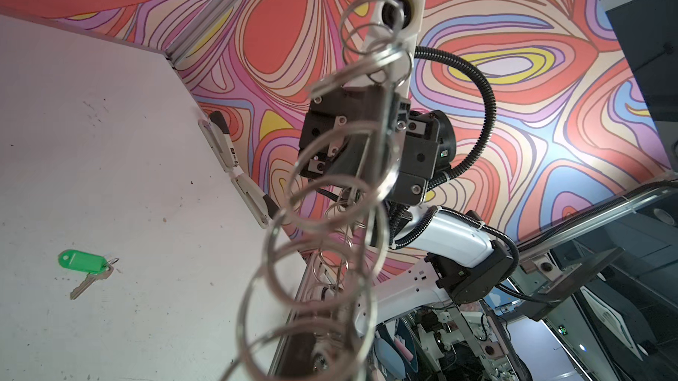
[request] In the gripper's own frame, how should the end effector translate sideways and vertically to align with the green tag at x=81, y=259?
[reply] 30.1 cm to the left and 14.5 cm down
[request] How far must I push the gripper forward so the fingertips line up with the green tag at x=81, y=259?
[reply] Approx. 17.7 cm
